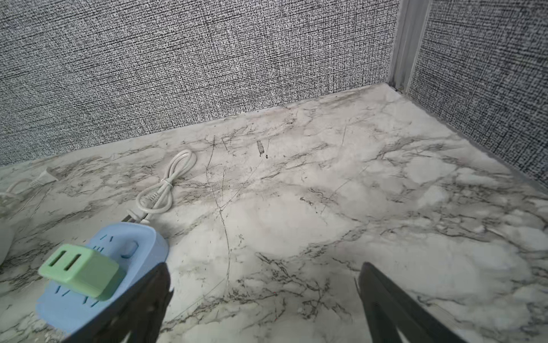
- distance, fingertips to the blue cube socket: 19.3 cm
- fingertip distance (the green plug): 16.0 cm
